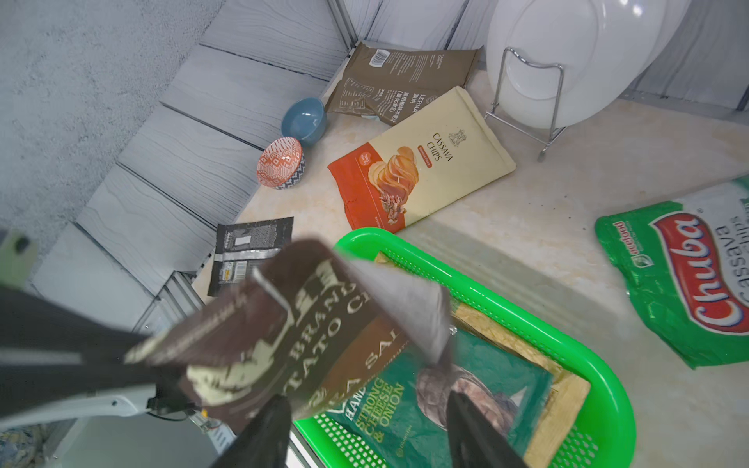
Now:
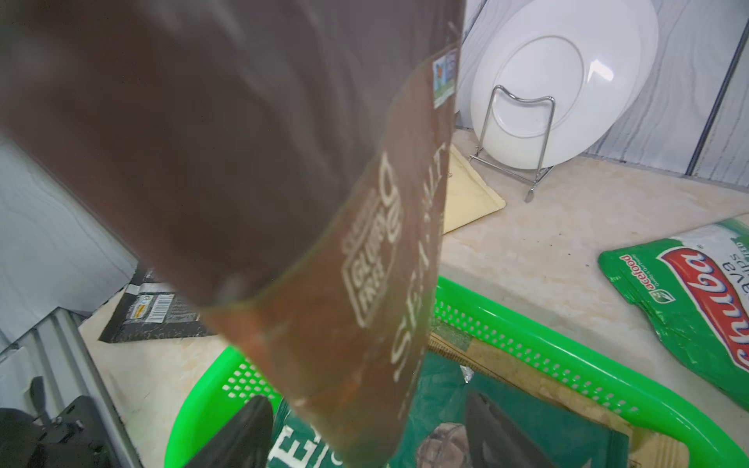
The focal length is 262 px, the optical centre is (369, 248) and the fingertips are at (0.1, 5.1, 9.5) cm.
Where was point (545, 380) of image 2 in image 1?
[508, 335]
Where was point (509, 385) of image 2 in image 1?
[483, 338]
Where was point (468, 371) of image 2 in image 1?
[454, 328]
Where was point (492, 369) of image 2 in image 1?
[472, 325]
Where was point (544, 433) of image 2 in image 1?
[499, 370]
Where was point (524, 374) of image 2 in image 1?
[494, 331]
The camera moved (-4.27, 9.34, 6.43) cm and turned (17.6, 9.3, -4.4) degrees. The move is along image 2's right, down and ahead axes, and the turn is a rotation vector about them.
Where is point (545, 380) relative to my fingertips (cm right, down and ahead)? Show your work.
Same point in image 1: (508, 335)
Lens distortion: small
Without the rotation = (508, 335) rotated by (-17.6, -9.3, 4.4) degrees = (465, 438)
Parallax in x = 465 − 545 = -80 px
Pixels from centre = 465 − 369 = 96 px
Depth = (focal length × move right − pixels from centre × move ahead) ÷ parallax = (262 × (-4.27) − 96 × 6.43) ÷ (-80) = (-1118.74 − 617.28) ÷ (-80) = -1736.02 ÷ (-80) = 21.7 cm
Right of the camera ≈ 14.6 cm
Down from the camera ≈ 10.2 cm
From the fingertips = (right, down, depth) − fingertips = (14.6, 10.2, 21.7) − (0.1, 5.1, 9.5) = (14.5, 5.1, 12.2) cm
Between the fingers? no
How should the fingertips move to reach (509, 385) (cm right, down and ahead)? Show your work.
Same point in image 1: (483, 338)
Lens distortion: small
Without the rotation = (483, 338) rotated by (-17.6, -9.3, 4.4) degrees = (439, 442)
Parallax in x = 439 − 509 = -70 px
Pixels from centre = 439 − 369 = 70 px
Depth = (focal length × move right − pixels from centre × move ahead) ÷ parallax = (262 × (-4.27) − 70 × 6.43) ÷ (-70) = (-1118.74 − 450.1) ÷ (-70) = -1568.84 ÷ (-70) = 22.4 cm
Right of the camera ≈ 12.0 cm
Down from the camera ≈ 10.8 cm
From the fingertips = (right, down, depth) − fingertips = (12.0, 10.8, 22.4) − (0.1, 5.1, 9.5) = (11.9, 5.7, 12.9) cm
Between the fingers? no
